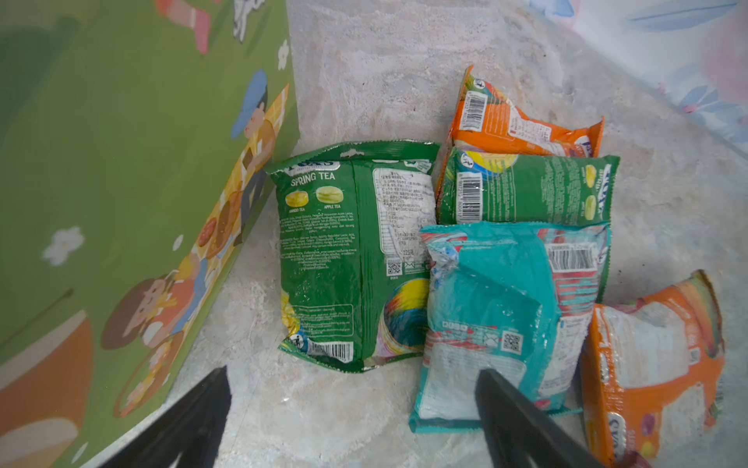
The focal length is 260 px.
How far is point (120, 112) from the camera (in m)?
0.061
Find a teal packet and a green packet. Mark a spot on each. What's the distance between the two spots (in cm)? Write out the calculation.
Teal packet: pixel (515, 275), depth: about 16.7 cm
Green packet: pixel (354, 192), depth: about 18.0 cm
Difference across the image: about 11.5 cm
Depth difference = 18.0 - 16.7 = 1.3 cm
Total distance = sqrt(difference across the image^2 + depth difference^2) = sqrt(11.5^2 + 1.3^2) = 11.6 cm
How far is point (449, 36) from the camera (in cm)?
27.3
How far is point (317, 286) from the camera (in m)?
0.172
